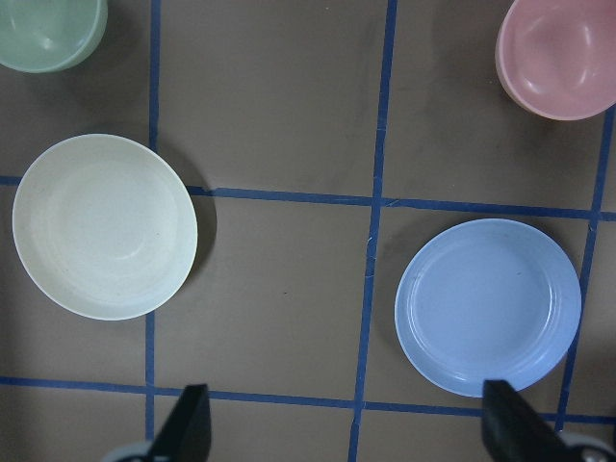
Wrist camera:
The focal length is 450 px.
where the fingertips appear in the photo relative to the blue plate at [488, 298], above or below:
below
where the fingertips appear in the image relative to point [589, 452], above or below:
above
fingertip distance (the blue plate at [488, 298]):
39.3 cm
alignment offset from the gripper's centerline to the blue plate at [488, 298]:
18.8 cm right; 5.7 cm down
